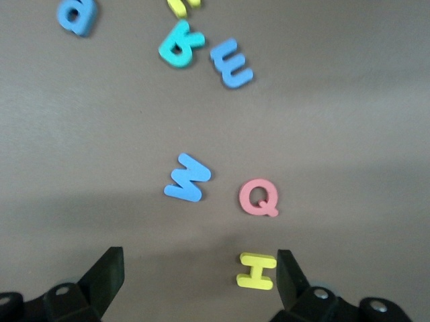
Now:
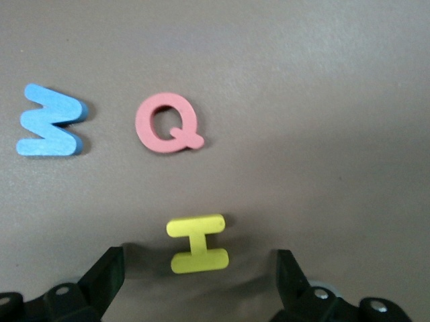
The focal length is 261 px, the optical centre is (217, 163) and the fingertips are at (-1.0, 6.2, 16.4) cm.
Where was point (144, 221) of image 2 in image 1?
[227, 250]
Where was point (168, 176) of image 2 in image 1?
[249, 227]
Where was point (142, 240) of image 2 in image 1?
[223, 261]
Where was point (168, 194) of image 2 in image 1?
[246, 238]
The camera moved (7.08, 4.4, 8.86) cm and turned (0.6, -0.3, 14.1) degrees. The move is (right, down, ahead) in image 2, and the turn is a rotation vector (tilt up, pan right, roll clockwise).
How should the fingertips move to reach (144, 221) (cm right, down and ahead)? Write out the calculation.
Same point in image 1: (227, 250)
Lens distortion: small
Without the rotation = (227, 250) rotated by (-0.6, 0.3, -14.1) degrees = (250, 248)
Parallax in x = 250 - 144 = 106 px
Pixels from centre = 250 - 217 = 33 px
Depth = (focal length * move right - pixels from centre * move ahead) / parallax = (261 * 7.08 - 33 * 8.86) / 106 = (1847.88 - 292.38) / 106 = 1555.5 / 106 = 14.7 cm
Right of the camera = (x - centre x) * depth / focal length = (144 - 217) * 14.7 / 261 = -4.1 cm
Down from the camera = (y - centre y) * depth / focal length = (221 - 163) * 14.7 / 261 = 3.3 cm
Offset = (right, down, depth) - fingertips = (-4.1, 3.3, 14.7) - (-1.0, 6.2, 16.4) = (-3.1, -2.9, -1.7) cm
Between the fingers? no
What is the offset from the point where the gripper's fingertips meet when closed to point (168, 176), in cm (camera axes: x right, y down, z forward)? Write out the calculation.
Same point in image 1: (249, 227)
Lens distortion: small
Without the rotation = (249, 227) rotated by (-0.6, 0.3, -14.1) degrees = (265, 220)
Parallax in x = 265 - 168 = 97 px
Pixels from centre = 265 - 217 = 48 px
Depth = (focal length * move right - pixels from centre * move ahead) / parallax = (261 * 7.08 - 48 * 8.86) / 97 = (1847.88 - 425.28) / 97 = 1422.6 / 97 = 14.7 cm
Right of the camera = (x - centre x) * depth / focal length = (168 - 217) * 14.7 / 261 = -2.8 cm
Down from the camera = (y - centre y) * depth / focal length = (176 - 163) * 14.7 / 261 = 0.7 cm
Offset = (right, down, depth) - fingertips = (-2.8, 0.7, 14.7) - (-1.0, 6.2, 16.4) = (-1.8, -5.5, -1.7) cm
Between the fingers? no
